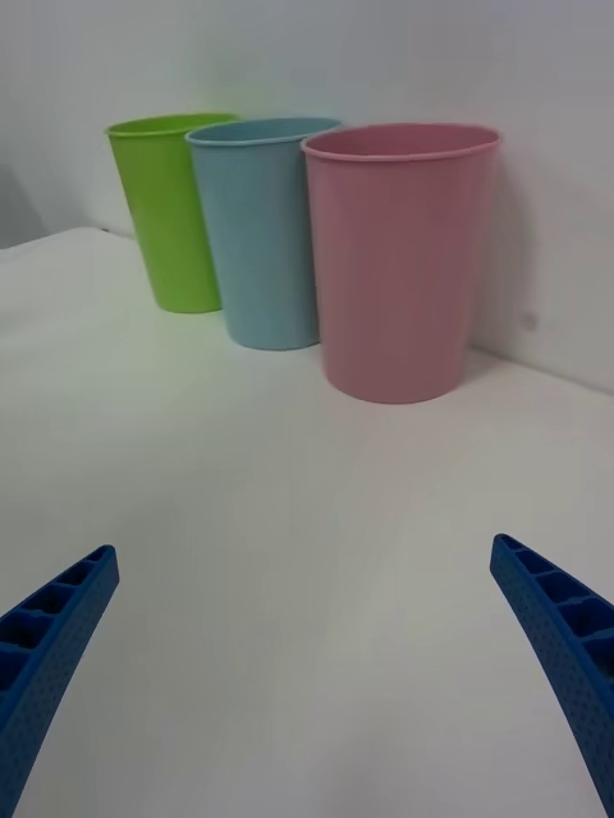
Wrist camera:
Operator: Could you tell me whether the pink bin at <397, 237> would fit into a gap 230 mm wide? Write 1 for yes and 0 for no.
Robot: 1
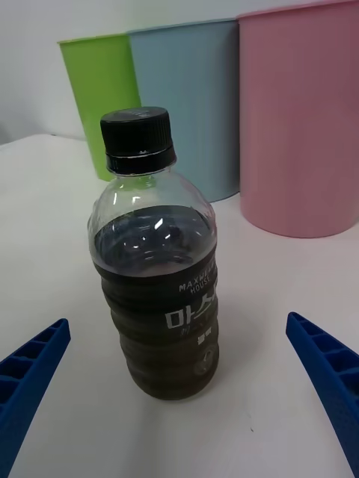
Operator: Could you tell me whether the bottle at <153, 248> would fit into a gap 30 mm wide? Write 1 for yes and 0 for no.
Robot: 0
